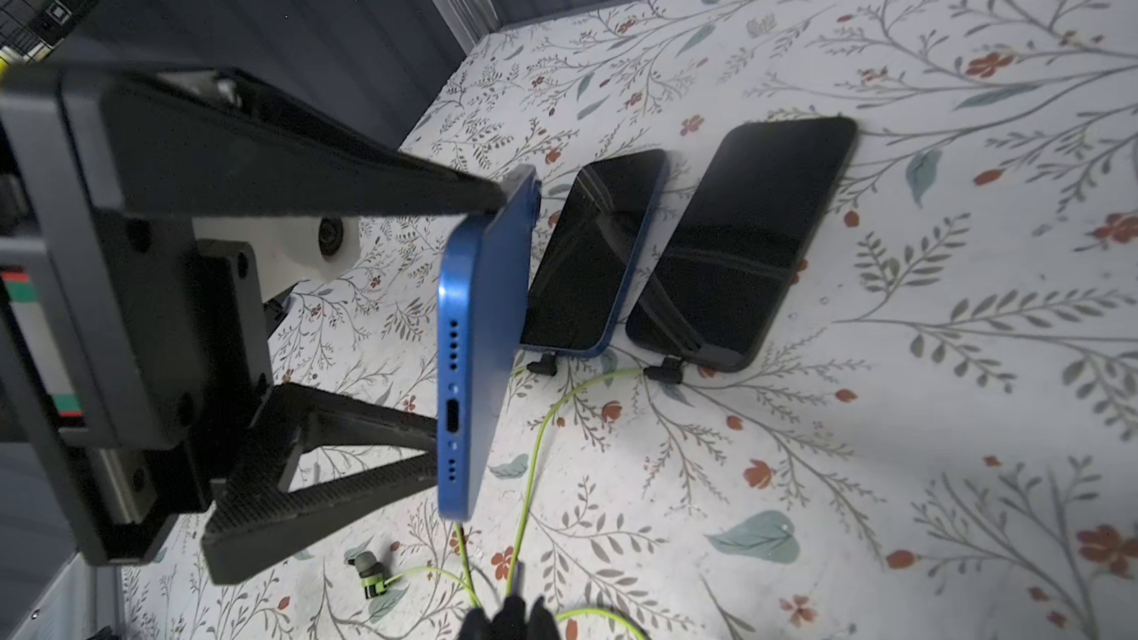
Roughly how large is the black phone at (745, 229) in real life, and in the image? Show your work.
Actual size ≈ 14.9 cm
Endpoints: (681, 359), (800, 120)
Apparent size = √((800 − 681)² + (359 − 120)²) = 267 px
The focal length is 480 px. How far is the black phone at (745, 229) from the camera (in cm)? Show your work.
Distance = focal length × actual size ÷ apparent size = 480 × 14.9 ÷ 267 = 26.8 cm
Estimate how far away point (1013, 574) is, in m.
0.151
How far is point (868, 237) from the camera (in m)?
0.227
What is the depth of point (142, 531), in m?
0.125
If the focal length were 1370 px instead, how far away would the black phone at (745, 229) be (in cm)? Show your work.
Distance = focal length × actual size ÷ apparent size = 1370 × 14.9 ÷ 267 = 76.5 cm
